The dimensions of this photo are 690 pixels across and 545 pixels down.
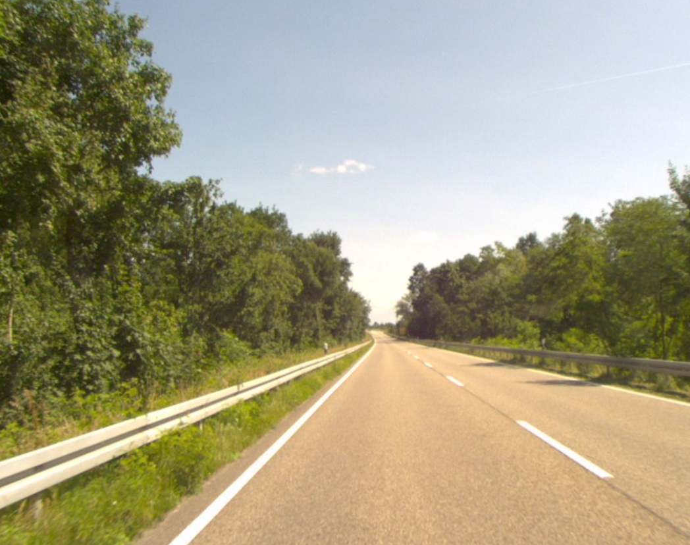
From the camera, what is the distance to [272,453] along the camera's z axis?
8.69 meters

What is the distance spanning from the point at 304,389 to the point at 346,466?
823 cm

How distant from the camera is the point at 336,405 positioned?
1435 cm

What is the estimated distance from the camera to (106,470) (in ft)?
17.6

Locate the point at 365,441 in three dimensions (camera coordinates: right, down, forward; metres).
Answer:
(0.29, 2.71, 9.26)

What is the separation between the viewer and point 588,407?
12251 mm

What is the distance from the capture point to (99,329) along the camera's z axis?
12.0 meters

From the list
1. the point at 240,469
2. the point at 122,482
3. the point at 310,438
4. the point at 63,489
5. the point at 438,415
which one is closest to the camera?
the point at 63,489

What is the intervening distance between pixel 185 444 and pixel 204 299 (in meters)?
31.8

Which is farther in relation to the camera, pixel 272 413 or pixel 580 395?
pixel 580 395

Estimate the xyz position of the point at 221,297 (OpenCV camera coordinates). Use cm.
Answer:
(-742, 166, 3649)

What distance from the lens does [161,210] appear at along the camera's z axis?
12.5 m

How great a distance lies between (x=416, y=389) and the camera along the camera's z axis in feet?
56.6

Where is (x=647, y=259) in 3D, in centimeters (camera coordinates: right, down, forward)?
(1326, -52, 2585)

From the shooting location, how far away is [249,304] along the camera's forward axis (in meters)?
36.4

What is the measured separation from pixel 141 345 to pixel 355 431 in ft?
18.7

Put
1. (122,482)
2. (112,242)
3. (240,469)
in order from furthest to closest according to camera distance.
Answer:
(112,242)
(240,469)
(122,482)

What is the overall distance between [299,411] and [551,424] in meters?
5.68

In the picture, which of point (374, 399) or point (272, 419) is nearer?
point (272, 419)

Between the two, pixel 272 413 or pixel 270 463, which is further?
pixel 272 413

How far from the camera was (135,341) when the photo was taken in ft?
43.7

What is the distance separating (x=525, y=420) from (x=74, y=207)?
9.17 m

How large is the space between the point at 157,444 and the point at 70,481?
59.3 inches
